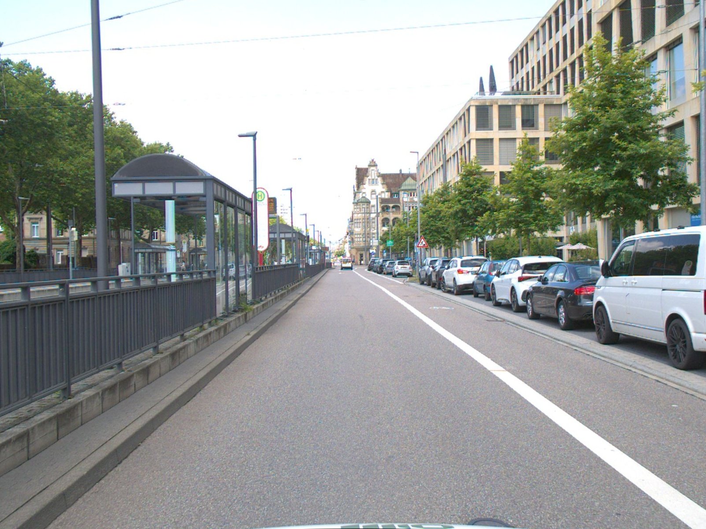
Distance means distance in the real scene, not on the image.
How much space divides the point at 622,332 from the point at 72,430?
31.6 feet

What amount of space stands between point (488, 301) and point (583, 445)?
1952 centimetres

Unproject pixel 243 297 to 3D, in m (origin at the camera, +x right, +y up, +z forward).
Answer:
(-2.46, -0.70, 15.99)

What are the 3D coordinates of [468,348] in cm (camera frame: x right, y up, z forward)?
(207, -142, 1275)

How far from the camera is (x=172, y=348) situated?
9.61m

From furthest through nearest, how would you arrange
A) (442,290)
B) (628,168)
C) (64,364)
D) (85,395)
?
1. (442,290)
2. (628,168)
3. (85,395)
4. (64,364)

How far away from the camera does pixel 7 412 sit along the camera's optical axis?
489 cm

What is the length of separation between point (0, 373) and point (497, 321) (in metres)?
15.1

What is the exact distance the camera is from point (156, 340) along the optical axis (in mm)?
8783

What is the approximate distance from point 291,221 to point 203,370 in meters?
27.4

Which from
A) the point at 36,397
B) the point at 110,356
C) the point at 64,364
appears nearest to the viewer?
the point at 36,397

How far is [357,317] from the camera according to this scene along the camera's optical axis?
1922 cm

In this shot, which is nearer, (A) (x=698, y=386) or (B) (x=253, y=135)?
(A) (x=698, y=386)

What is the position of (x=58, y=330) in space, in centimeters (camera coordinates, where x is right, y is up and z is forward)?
(-238, -51, 578)

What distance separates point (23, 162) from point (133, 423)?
178ft

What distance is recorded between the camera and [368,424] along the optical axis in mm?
6803

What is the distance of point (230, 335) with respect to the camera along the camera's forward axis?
1347 cm

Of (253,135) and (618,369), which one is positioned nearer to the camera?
(618,369)

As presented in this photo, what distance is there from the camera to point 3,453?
4495mm

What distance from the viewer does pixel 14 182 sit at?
2166 inches

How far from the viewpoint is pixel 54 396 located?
18.5ft

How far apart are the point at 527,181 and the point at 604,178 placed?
13.1m

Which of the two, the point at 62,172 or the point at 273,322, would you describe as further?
the point at 62,172
